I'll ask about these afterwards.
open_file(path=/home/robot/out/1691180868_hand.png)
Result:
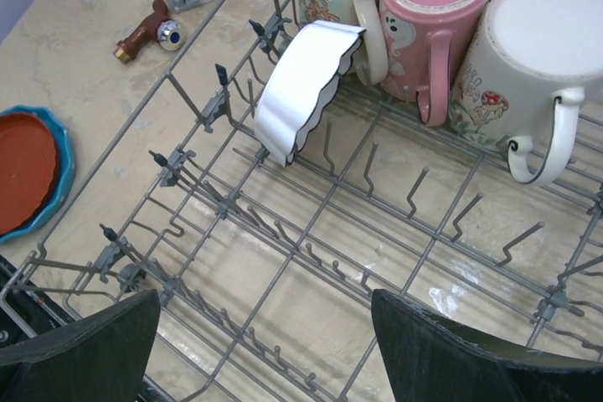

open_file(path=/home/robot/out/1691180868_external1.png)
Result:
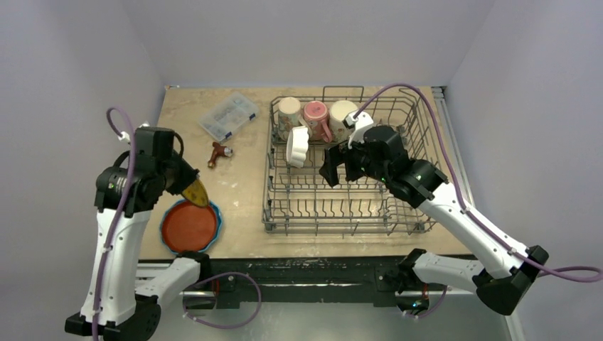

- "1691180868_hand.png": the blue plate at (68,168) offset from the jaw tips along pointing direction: 30.0 cm
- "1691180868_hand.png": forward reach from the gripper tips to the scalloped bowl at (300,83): 18.9 cm
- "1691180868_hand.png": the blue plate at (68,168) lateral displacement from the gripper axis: left 25.5 cm
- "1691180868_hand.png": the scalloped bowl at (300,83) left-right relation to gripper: right
